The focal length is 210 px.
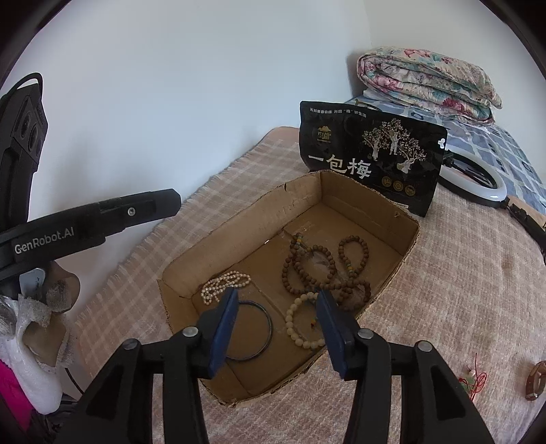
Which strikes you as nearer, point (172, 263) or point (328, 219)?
point (172, 263)

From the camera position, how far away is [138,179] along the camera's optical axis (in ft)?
1.059

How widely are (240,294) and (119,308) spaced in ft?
0.733

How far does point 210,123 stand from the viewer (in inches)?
15.56

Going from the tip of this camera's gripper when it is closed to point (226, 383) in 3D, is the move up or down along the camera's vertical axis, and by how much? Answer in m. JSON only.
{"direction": "down", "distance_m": 0.098}

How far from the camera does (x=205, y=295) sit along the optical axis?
0.244 meters

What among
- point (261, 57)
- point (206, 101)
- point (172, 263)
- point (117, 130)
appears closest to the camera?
point (172, 263)

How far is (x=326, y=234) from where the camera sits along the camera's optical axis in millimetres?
276

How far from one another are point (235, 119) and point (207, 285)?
389 mm

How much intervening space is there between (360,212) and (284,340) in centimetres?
18.7

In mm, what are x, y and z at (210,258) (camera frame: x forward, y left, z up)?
(248, 79, -25)

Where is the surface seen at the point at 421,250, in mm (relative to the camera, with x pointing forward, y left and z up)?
(234, -198, -18)

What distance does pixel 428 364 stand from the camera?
0.047 metres

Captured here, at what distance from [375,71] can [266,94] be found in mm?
662

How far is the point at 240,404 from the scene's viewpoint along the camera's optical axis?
11.6 centimetres

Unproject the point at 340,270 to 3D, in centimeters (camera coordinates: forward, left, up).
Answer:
(23.7, -7.7, -3.9)

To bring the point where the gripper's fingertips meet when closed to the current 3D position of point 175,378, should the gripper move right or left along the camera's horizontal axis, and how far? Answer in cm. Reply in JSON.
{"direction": "left", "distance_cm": 2.8}

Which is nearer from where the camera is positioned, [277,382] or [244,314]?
[277,382]

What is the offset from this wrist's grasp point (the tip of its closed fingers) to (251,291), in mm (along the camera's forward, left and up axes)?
(113, 29, -28)

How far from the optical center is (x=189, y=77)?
30.4 cm

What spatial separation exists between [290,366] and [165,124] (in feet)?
1.422

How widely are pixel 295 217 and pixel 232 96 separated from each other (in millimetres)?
338

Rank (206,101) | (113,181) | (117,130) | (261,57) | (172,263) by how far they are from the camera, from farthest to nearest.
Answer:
(261,57), (206,101), (113,181), (117,130), (172,263)

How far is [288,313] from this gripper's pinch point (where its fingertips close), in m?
0.097

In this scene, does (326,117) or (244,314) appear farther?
(326,117)

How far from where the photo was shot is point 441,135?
0.588 feet

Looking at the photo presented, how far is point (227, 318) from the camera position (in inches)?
3.11
